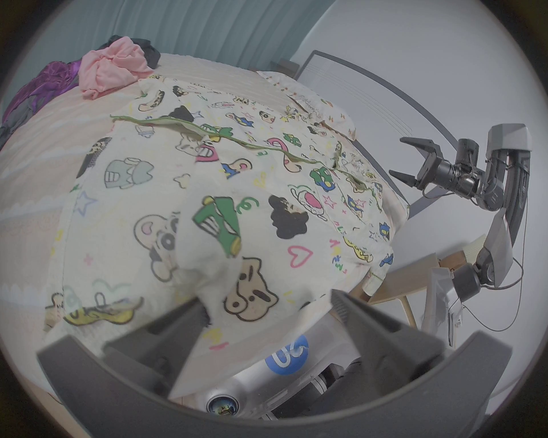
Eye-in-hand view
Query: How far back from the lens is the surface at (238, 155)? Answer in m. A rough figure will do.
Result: 0.16
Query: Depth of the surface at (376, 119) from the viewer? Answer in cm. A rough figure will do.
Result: 65
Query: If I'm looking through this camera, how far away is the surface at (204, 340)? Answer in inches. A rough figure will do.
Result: 3
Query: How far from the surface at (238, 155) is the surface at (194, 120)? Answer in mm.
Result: 89
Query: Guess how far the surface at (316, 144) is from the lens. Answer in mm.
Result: 351
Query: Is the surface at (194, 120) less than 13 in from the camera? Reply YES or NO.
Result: YES.
